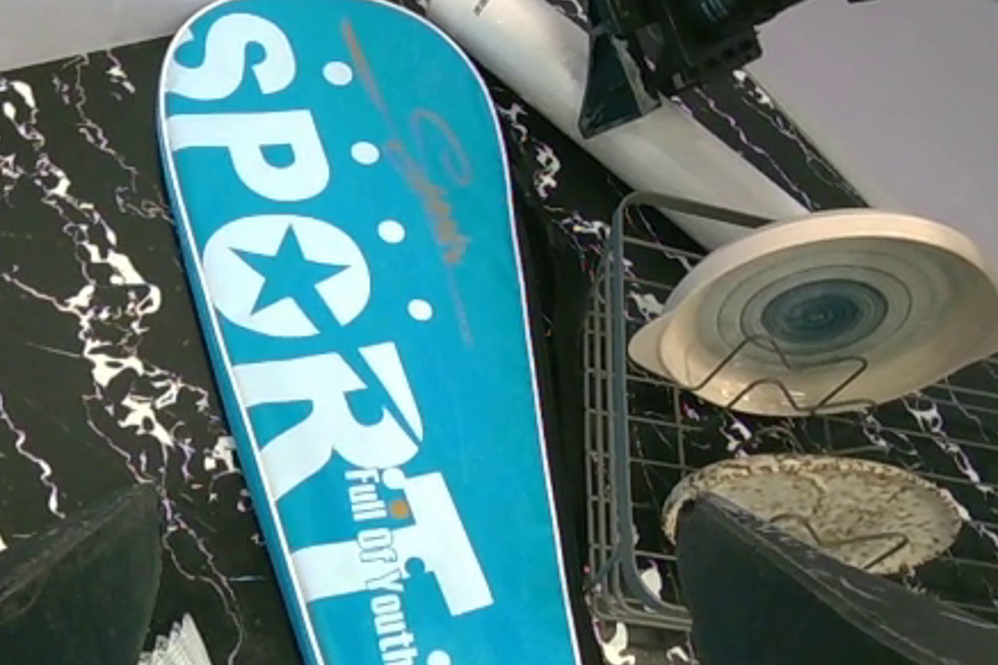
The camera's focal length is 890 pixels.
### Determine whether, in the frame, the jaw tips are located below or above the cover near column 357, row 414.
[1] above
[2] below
[2]

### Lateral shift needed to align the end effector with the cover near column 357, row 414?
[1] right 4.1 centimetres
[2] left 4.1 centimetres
[2]

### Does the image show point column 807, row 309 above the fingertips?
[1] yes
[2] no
[1]

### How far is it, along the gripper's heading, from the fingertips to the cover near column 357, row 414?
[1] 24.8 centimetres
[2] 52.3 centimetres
[1]

